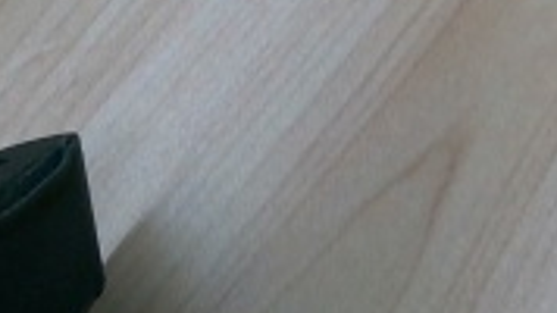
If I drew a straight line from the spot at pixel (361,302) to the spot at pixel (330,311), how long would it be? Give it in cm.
0.5 centimetres.
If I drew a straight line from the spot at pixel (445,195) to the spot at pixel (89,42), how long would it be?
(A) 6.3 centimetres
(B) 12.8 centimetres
A
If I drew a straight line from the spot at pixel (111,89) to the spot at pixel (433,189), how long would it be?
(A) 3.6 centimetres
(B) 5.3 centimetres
B
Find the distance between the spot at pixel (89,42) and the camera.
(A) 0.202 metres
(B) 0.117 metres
B
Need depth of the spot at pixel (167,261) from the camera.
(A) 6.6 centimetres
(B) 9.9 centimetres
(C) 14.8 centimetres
B
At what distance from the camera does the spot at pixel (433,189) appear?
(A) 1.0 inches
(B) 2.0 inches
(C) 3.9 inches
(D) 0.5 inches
C
